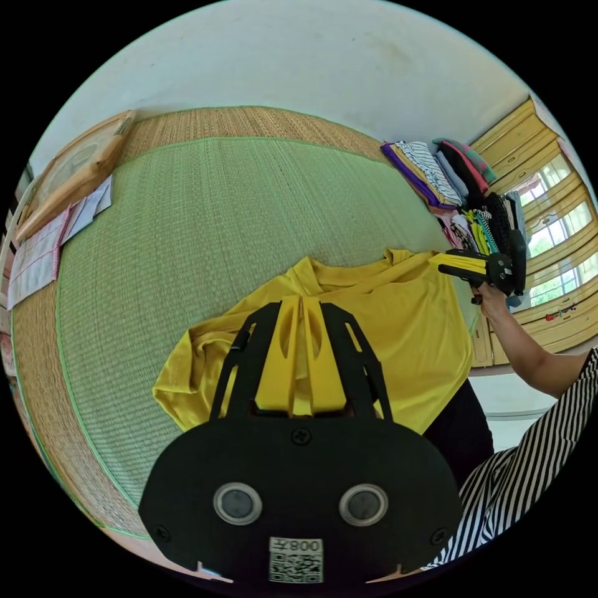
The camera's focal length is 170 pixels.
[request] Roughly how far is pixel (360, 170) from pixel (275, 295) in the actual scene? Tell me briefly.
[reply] Close to 51.2 cm.
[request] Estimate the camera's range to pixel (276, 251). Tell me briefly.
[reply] 26.6 cm.
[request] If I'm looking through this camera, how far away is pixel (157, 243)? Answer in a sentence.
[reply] It's 19.9 cm away.
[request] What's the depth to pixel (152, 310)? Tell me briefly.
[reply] 18.0 cm or so.
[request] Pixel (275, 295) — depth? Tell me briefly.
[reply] Somewhere near 24.3 cm.
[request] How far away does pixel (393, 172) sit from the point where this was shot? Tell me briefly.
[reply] Depth: 56.0 cm.
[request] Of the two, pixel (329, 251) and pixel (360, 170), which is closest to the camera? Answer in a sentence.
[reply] Pixel (329, 251) is the nearer one.
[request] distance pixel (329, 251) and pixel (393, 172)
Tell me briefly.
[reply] Close to 63.7 cm.
